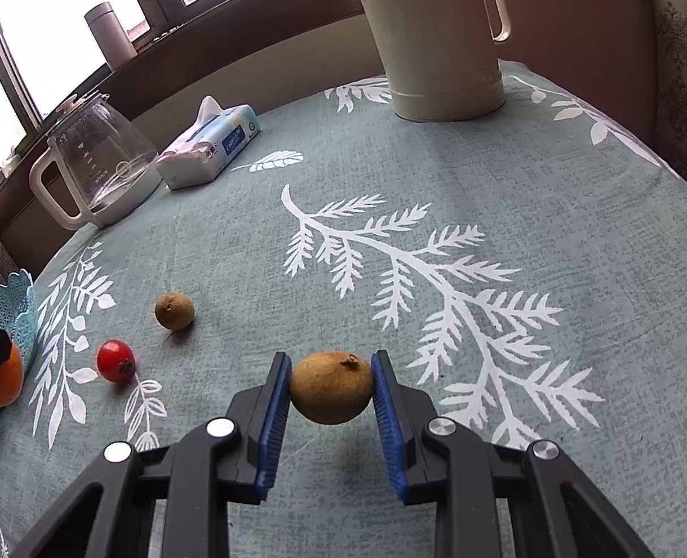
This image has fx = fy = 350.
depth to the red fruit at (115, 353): 19 centimetres
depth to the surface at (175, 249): 29 centimetres
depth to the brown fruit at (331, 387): 11 centimetres
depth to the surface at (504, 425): 11 centimetres
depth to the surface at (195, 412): 16 centimetres
